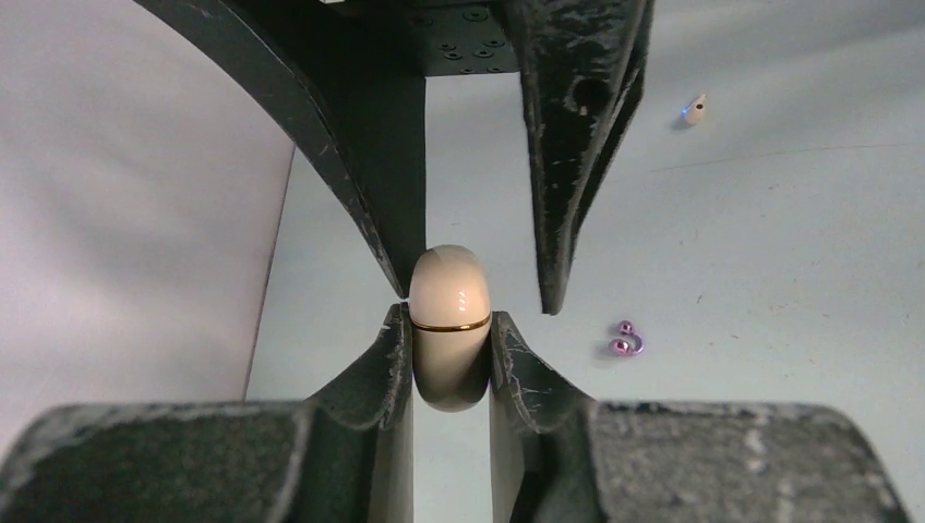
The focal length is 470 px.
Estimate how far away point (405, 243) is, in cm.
15.2
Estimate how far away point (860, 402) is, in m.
0.322
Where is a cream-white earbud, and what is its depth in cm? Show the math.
Pixel: (447, 300)
Endpoints: (415, 328), (489, 328)
Apparent span = 489 − 415 = 74 px
Actual span ≈ 2.0 cm
Distance = focal length × actual span / apparent span = 470 × 2.0 / 74 = 12.7 cm
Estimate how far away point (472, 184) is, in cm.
48.6
